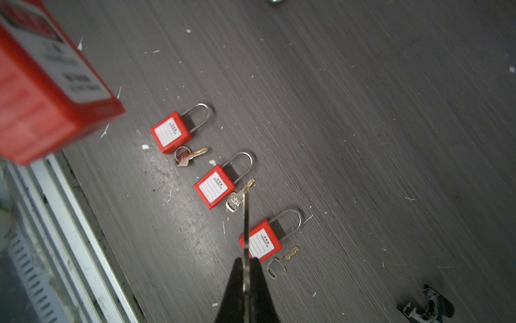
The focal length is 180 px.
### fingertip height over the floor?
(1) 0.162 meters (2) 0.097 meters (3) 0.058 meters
1

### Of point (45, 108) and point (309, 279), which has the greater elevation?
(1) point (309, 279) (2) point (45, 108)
2

